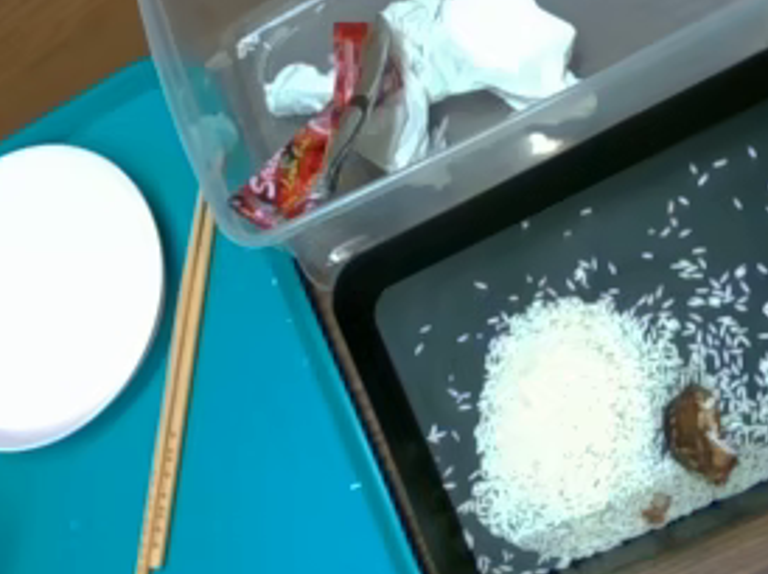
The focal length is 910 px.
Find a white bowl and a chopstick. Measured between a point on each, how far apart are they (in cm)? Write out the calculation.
White bowl: pixel (37, 267), depth ≈ 56.6 cm
Chopstick: pixel (189, 315), depth ≈ 52.7 cm
Difference across the image ≈ 10.6 cm
Depth difference = 56.6 - 52.7 = 3.9 cm
Straight-line distance = sqrt(difference across the image^2 + depth difference^2) = sqrt(10.6^2 + 3.9^2) = 11.3 cm
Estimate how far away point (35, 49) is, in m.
0.616
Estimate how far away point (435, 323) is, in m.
0.485
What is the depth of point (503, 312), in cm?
47.6
